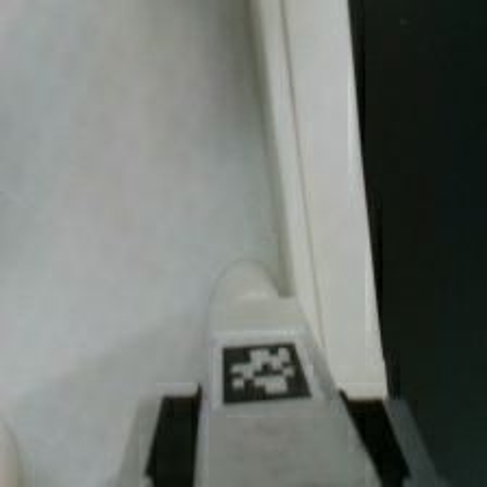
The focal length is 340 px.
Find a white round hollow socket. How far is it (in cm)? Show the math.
Pixel: (246, 281)
Opposite edges: (219, 283), (273, 279)
Apparent size = √((273 - 219)² + (283 - 279)²) = 54 px
Actual size ≈ 2.3 cm
Depth = focal length × actual size / apparent size = 340 × 2.3 / 54 = 14.5 cm
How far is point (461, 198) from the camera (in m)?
0.155
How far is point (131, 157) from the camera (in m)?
0.135
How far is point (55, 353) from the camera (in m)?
0.140
